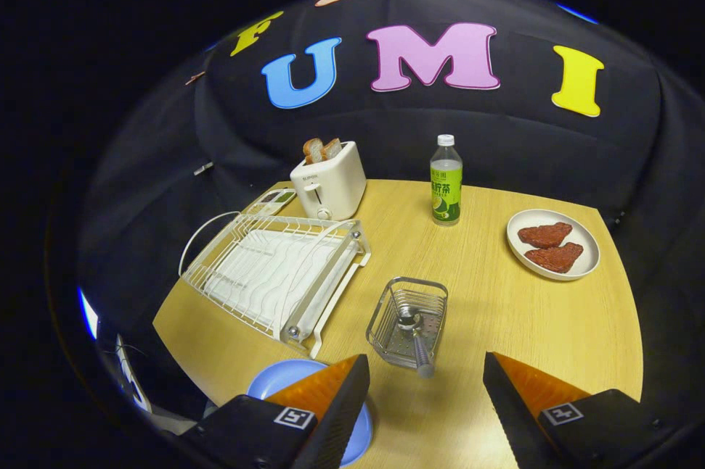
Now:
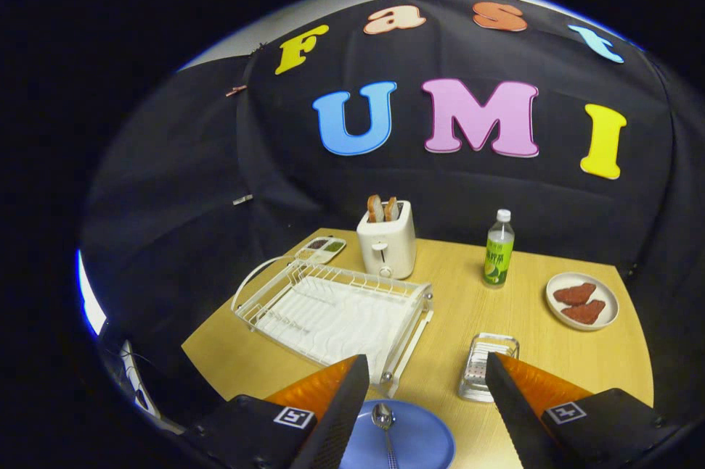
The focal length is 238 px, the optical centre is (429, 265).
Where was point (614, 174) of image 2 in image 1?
[593, 112]
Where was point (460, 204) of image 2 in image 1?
[414, 141]
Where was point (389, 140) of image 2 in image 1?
[334, 88]
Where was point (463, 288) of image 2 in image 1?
[409, 227]
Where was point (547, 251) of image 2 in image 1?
[513, 188]
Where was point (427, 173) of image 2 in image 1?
[375, 113]
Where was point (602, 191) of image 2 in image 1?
[578, 129]
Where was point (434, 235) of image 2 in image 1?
[386, 175]
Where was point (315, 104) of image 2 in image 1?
[263, 70]
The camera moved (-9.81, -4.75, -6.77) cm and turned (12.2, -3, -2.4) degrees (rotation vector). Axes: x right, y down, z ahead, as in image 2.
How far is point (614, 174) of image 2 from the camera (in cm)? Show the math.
In image 1: (593, 112)
Lens distortion: too large to triangulate
Estimated depth ~ 53.6 cm
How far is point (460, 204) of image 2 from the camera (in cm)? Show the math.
In image 1: (414, 141)
Lens distortion: too large to triangulate
Estimated depth ~ 75.0 cm
